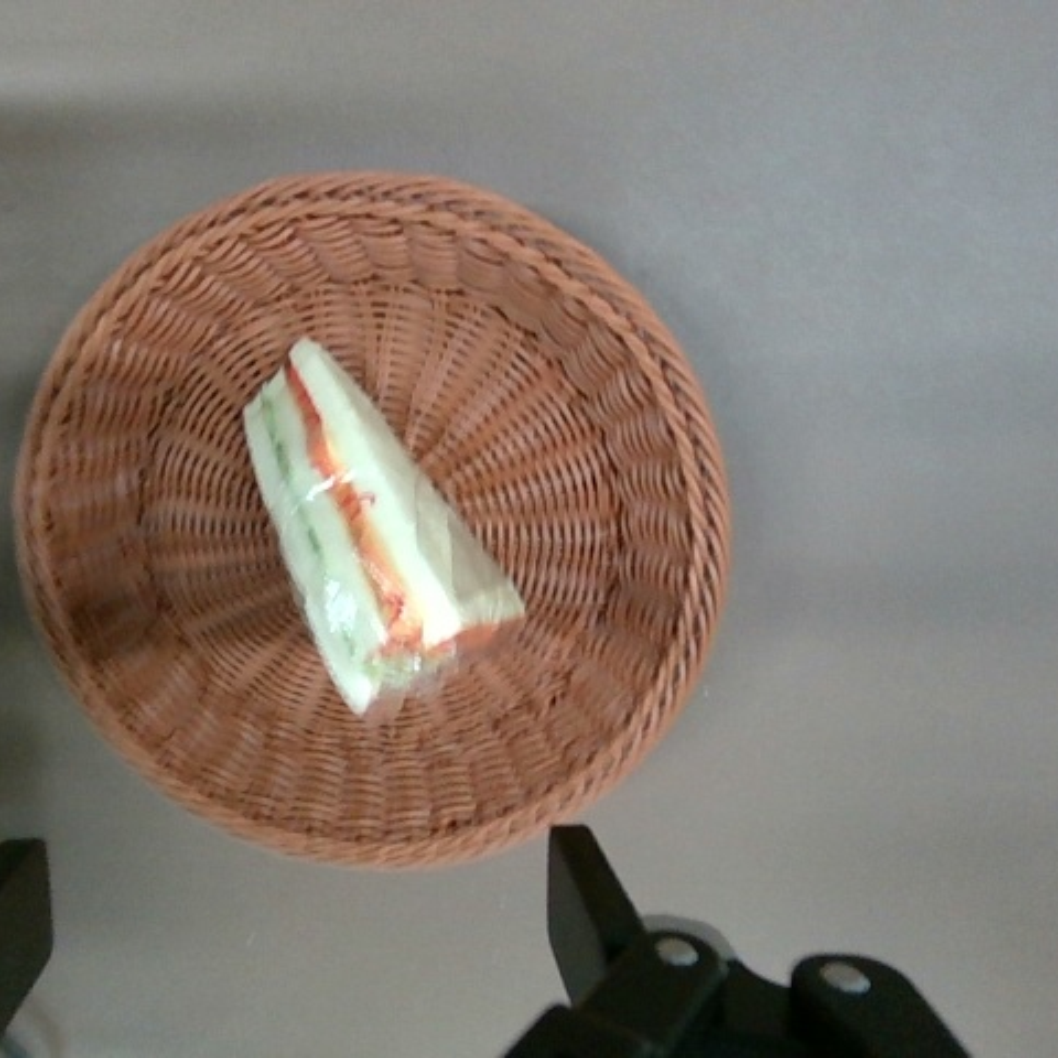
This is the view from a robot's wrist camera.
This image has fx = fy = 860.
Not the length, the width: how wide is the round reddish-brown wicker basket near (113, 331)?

28.9cm.

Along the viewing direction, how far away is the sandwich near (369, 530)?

29.3cm.

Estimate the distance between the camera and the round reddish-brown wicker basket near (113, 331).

33.6cm.

